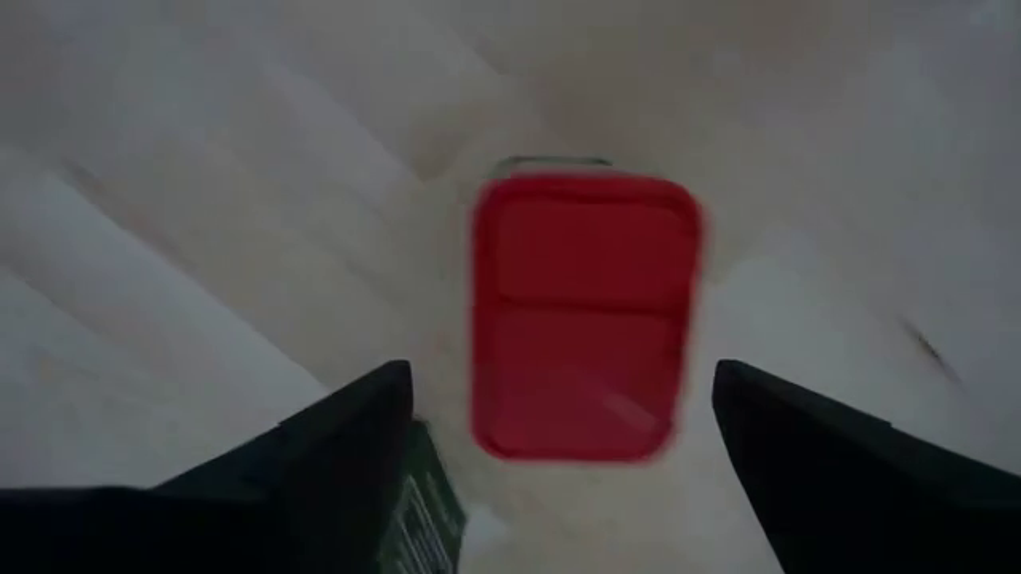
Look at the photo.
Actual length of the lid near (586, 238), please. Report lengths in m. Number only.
0.063
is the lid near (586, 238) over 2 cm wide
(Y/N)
Y.
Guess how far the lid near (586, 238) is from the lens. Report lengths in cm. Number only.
10.2
